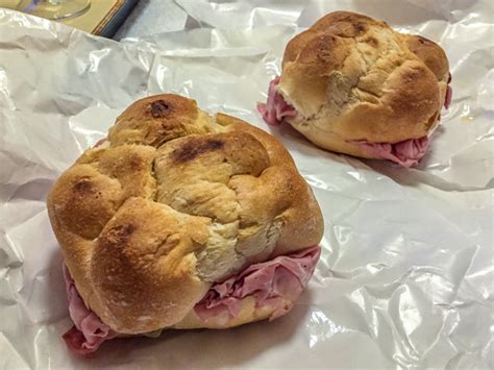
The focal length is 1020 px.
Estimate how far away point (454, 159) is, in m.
0.49
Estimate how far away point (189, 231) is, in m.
0.38
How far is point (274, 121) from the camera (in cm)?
51.0
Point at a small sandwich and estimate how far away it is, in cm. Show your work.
Position in the image: (180, 226)
Edge pixels: (64, 253), (312, 195)
Apparent size = √((312 − 64)² + (253 − 195)²) = 255 px
Real size ≈ 9.7 cm
Depth = focal length × real size ÷ apparent size = 1020 × 9.7 ÷ 255 = 38.8 cm
